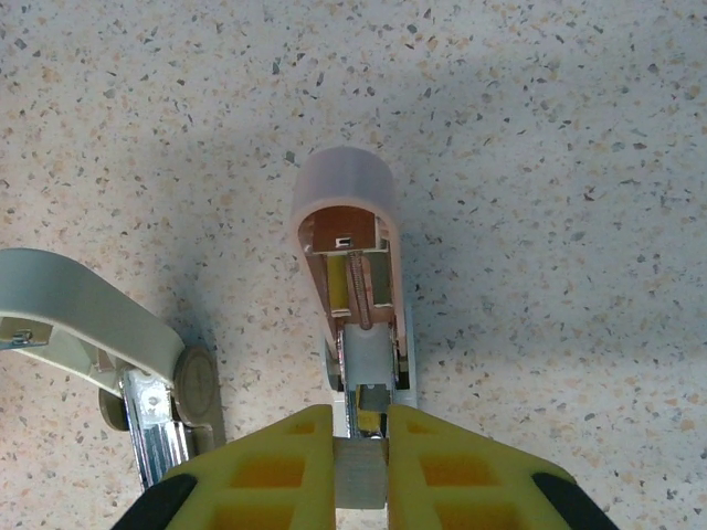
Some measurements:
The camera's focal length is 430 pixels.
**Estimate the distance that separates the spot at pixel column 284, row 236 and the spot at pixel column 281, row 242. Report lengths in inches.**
0.1 in

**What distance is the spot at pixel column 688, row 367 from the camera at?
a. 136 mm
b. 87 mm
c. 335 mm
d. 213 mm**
a

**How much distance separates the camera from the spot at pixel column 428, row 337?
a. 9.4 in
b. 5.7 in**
b

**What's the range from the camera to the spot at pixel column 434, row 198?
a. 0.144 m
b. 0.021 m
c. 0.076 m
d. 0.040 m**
a

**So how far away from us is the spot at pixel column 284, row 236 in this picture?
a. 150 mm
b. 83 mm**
a

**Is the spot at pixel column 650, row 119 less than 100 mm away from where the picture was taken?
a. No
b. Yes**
a

